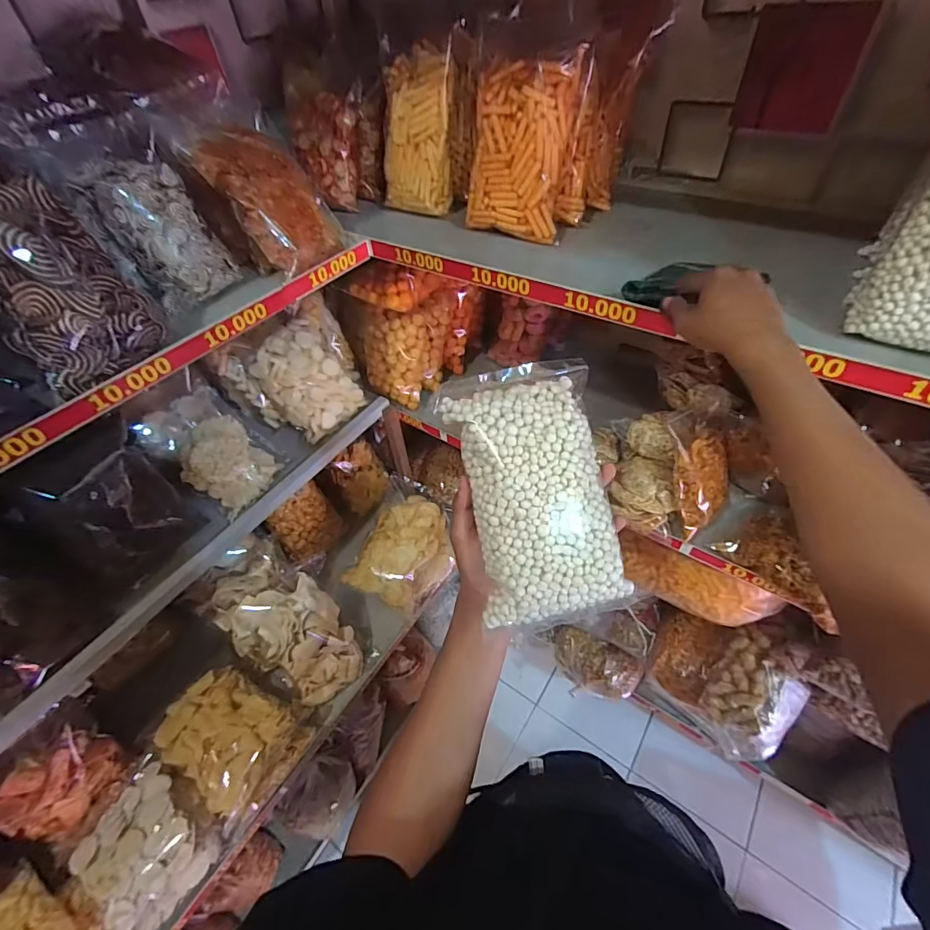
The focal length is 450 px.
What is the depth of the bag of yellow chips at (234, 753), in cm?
76.9
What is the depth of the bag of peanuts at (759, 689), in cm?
86.0
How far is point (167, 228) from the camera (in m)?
0.524
